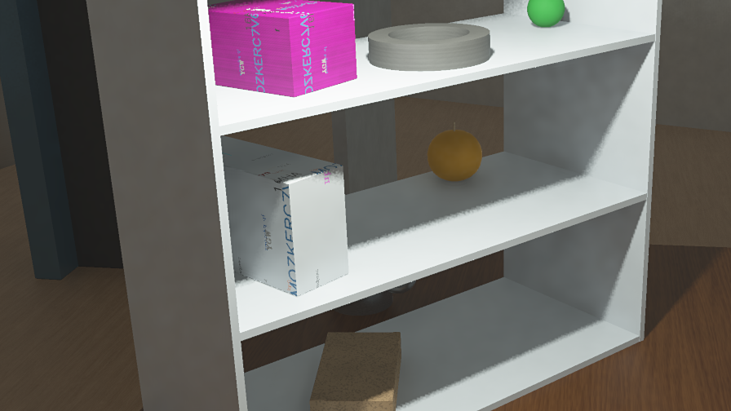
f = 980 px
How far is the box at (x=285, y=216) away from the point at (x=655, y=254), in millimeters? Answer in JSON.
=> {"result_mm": 696}
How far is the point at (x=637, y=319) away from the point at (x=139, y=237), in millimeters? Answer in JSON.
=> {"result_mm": 558}
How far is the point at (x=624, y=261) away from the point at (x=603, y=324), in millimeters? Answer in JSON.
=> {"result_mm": 85}
